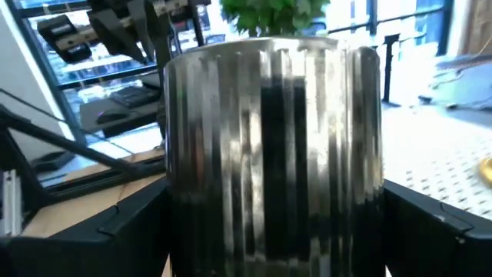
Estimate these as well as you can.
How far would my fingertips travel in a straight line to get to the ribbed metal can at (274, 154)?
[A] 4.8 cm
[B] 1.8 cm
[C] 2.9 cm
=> [A] 4.8 cm
